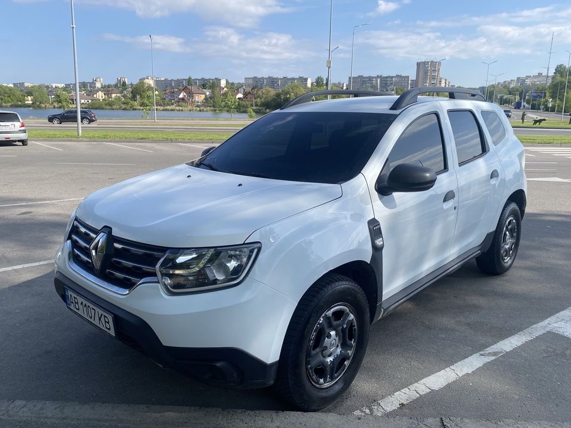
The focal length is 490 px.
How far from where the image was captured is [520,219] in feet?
17.0

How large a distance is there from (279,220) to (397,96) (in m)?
2.18

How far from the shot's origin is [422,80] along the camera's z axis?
61.3 metres

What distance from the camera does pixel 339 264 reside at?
2657mm

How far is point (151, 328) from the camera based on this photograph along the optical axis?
7.85ft

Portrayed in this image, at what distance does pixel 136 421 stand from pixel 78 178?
30.7 feet

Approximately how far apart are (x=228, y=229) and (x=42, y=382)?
5.62 ft

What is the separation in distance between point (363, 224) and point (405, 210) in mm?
483

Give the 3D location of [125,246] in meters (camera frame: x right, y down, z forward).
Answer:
(-0.84, 0.17, 2.57)

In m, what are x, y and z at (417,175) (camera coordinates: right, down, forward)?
(0.81, -0.24, 2.99)

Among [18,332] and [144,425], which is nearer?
[144,425]

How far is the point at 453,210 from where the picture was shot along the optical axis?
12.4 feet

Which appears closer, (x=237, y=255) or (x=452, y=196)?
(x=237, y=255)

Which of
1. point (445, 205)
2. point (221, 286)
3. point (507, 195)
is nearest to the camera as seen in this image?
point (221, 286)

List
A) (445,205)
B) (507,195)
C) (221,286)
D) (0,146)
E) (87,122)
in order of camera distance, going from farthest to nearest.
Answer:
(87,122) > (0,146) > (507,195) > (445,205) > (221,286)

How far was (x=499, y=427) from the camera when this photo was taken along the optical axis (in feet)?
8.78

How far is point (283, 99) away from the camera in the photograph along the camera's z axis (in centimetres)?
6506

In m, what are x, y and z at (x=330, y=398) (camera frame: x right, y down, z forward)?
(0.26, 1.07, 2.83)

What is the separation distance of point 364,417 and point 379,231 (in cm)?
107

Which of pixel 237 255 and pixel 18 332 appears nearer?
pixel 237 255

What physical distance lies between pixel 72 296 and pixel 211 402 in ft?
3.39

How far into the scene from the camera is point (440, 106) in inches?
156

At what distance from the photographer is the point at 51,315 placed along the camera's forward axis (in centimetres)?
405
